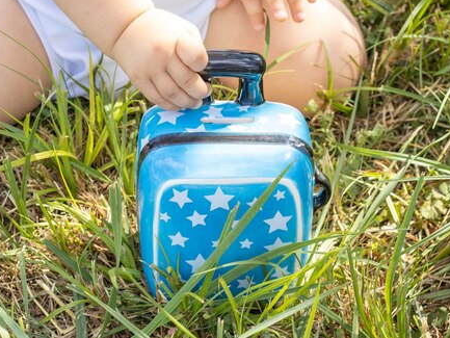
Input: Give me the width of the blue toy suitcase, please.
Output: 11.4 centimeters
Input: Depth estimate for the blue toy suitcase, please.
Output: 77.1 centimeters
